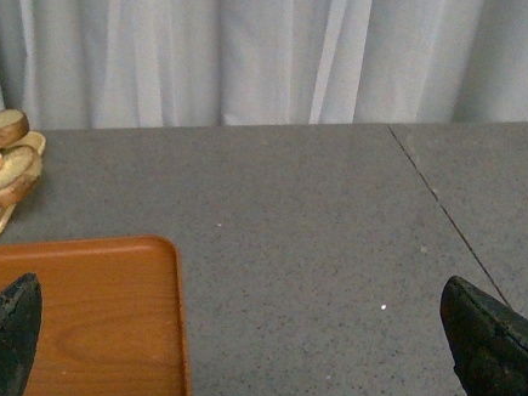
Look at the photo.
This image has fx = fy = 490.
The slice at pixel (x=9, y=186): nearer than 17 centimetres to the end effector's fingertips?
nope
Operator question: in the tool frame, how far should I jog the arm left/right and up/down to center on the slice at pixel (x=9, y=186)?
19.7 centimetres to the left, then 17.0 centimetres down
